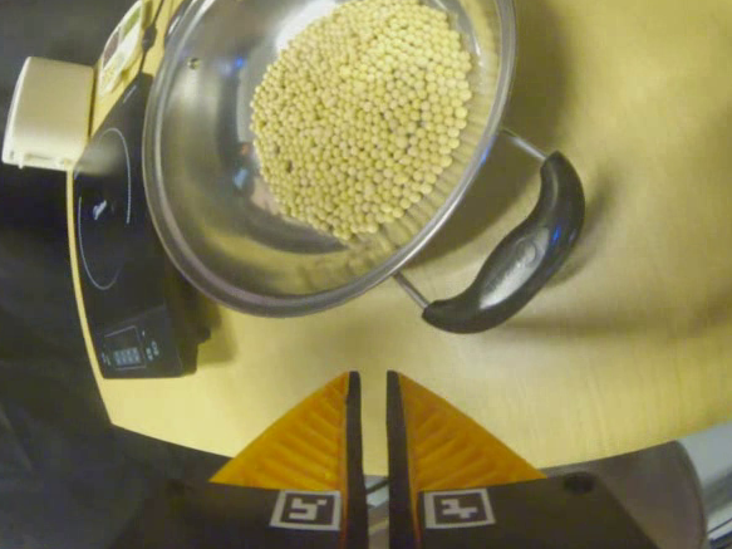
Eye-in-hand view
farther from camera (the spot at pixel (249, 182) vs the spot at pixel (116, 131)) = The spot at pixel (116, 131).
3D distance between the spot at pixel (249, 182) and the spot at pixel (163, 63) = 13.1 cm.
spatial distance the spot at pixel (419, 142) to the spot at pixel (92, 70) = 78.3 cm.
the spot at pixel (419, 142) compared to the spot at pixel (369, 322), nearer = The spot at pixel (419, 142).
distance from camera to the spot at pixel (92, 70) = 58.0 cm.
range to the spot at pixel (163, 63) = 24.1 cm.
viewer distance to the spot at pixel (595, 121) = 16.5 cm.
